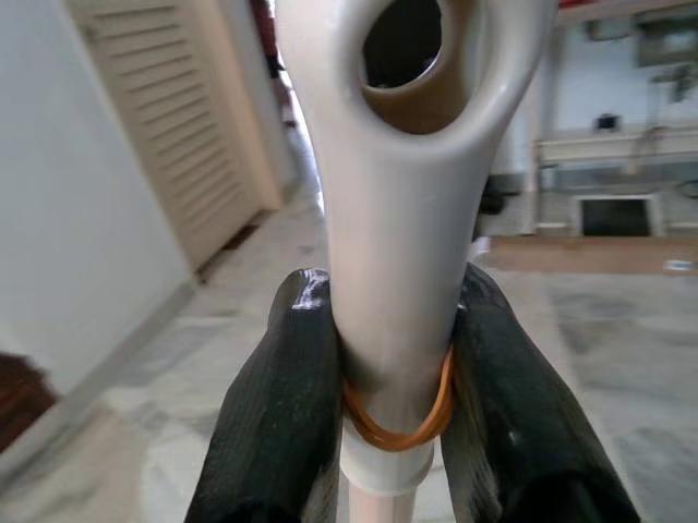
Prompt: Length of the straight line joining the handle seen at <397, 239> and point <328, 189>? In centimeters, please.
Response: 1.2

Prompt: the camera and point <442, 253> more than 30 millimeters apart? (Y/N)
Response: Y

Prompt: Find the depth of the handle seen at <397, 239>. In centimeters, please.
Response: 6.0

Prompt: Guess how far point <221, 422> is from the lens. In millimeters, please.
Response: 63

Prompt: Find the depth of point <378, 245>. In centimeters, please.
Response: 6.1

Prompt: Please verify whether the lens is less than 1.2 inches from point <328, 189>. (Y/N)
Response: N

